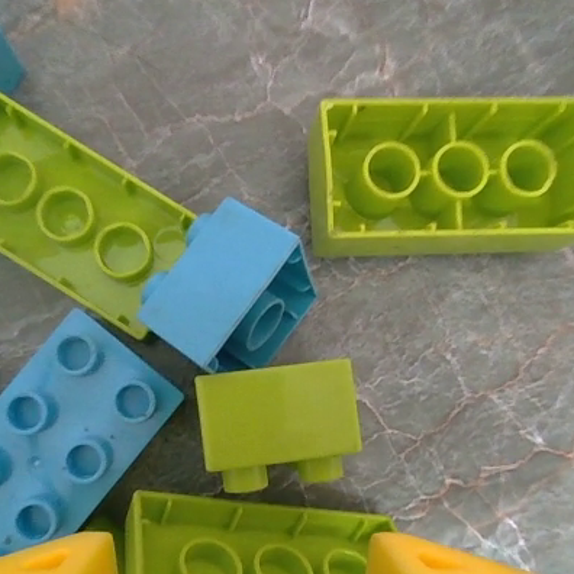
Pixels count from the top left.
[request] If the light blue brick @ [238, 290] rolls and bumps the lime brick @ [409, 174], does the lime brick @ [409, 174] get pushed right or left as the camera sees it?
[reply] right
[request] If a laser pointer's dot moved from the light blue brick @ [238, 290] to the lime brick @ [409, 174] on a screen displaying this picture, would it travel right or left?
[reply] right
